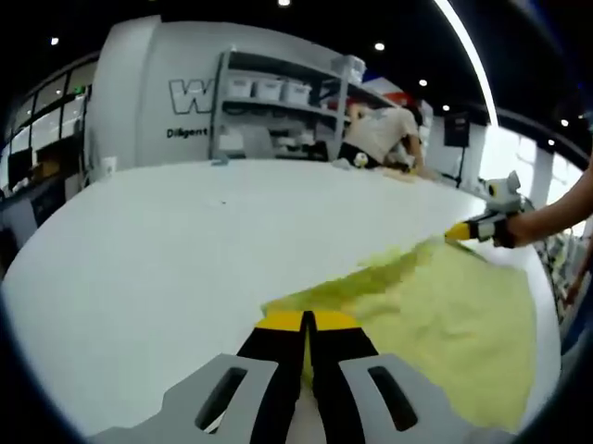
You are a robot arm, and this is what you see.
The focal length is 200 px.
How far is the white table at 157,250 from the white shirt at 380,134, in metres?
They're about 1.564 m apart.
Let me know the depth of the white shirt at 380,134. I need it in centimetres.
Around 133.5 cm.
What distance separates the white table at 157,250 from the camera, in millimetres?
Roughly 183 mm.
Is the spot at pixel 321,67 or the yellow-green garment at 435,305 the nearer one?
That's the yellow-green garment at 435,305.
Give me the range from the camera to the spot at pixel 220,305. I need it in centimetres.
The spot at pixel 220,305 sits about 13.7 cm away.
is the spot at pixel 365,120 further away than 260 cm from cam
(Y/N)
N.
